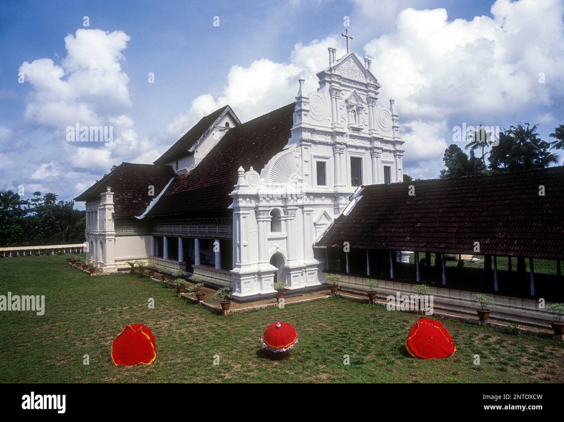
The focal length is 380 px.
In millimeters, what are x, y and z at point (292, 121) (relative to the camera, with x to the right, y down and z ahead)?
(501, -4390, 18797)

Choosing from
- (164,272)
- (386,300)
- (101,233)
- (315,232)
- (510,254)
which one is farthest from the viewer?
(101,233)

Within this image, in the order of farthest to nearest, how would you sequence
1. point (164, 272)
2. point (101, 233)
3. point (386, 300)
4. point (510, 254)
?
point (101, 233) > point (164, 272) > point (386, 300) > point (510, 254)

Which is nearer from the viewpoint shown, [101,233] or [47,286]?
[47,286]

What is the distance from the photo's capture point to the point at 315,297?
51.1 feet

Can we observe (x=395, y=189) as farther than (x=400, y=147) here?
No

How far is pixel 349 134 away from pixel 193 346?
493 inches

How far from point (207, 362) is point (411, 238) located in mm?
8413

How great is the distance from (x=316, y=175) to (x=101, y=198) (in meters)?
15.6

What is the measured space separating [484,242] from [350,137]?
884 centimetres

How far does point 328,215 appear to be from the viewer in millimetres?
17797

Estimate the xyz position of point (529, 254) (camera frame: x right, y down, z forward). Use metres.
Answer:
(6.74, 1.20, 10.44)

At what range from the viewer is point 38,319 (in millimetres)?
13102

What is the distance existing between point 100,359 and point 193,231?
1194 centimetres

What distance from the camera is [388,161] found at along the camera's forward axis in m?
20.2

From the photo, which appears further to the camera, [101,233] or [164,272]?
[101,233]

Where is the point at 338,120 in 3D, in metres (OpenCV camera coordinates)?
(2.66, -4.29, 18.11)

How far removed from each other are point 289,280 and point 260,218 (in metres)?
3.05

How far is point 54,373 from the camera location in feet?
27.2

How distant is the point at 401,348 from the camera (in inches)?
370

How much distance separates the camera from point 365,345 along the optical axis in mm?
9711

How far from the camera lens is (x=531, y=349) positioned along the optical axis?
29.6 ft

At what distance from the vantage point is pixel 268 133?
65.4 feet
